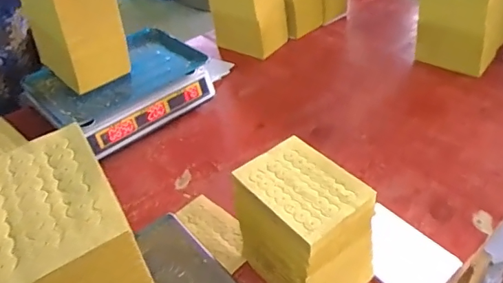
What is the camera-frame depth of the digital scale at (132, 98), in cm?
96.4
